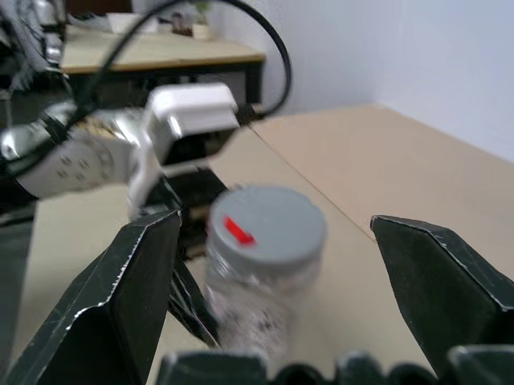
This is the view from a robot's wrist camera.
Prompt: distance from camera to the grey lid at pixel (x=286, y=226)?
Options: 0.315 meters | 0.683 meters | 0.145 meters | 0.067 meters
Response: 0.145 meters

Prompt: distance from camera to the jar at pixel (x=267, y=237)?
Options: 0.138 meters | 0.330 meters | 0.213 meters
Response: 0.138 meters

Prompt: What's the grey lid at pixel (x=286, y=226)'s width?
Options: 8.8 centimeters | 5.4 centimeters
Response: 5.4 centimeters

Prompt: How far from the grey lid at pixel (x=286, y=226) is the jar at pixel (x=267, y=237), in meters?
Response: 0.012 meters.

